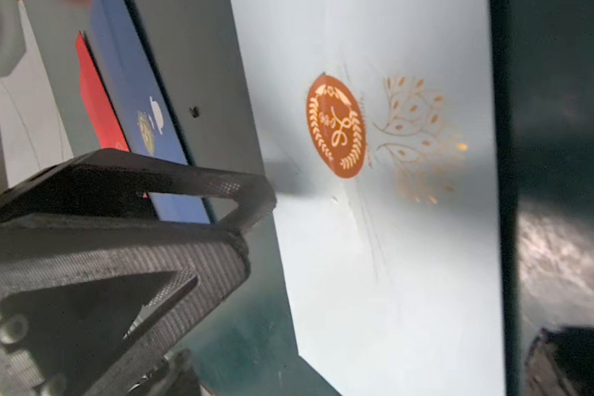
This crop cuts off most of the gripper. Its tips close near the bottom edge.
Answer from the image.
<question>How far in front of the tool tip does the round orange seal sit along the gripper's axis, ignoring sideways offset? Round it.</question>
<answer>Looks like 6 centimetres.</answer>
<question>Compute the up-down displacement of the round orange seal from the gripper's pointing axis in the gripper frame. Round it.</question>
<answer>Moving 4 centimetres up aligns it.</answer>
